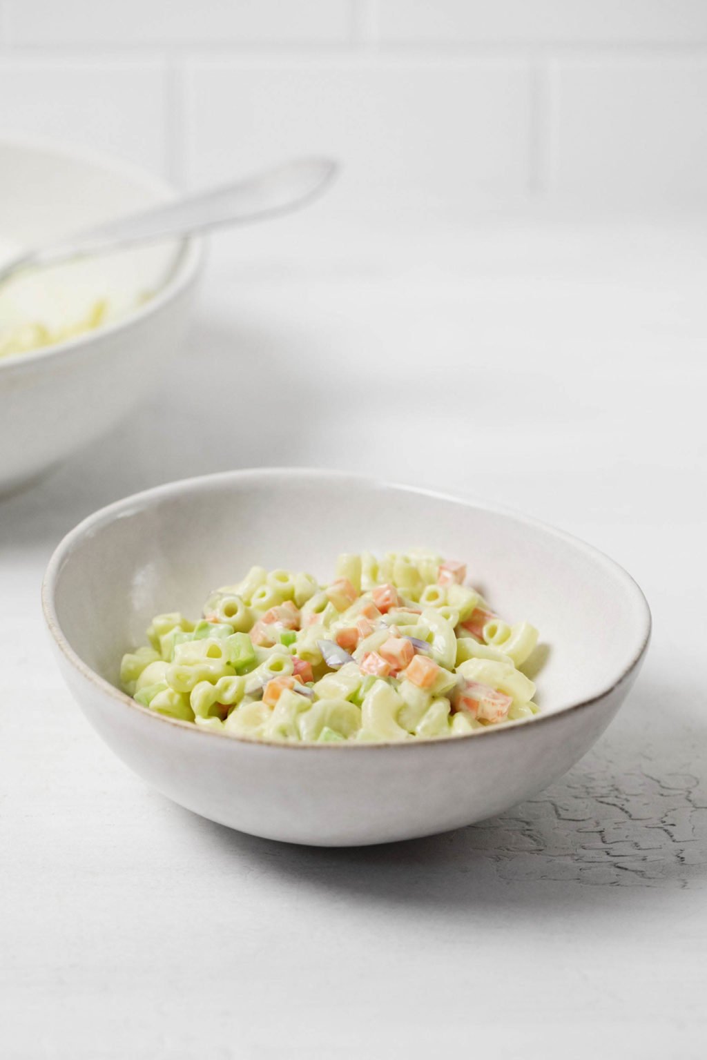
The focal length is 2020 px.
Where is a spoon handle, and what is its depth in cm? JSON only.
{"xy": [197, 212], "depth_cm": 77.5}
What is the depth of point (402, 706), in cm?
51.6
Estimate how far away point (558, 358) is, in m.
0.880
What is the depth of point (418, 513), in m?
0.609
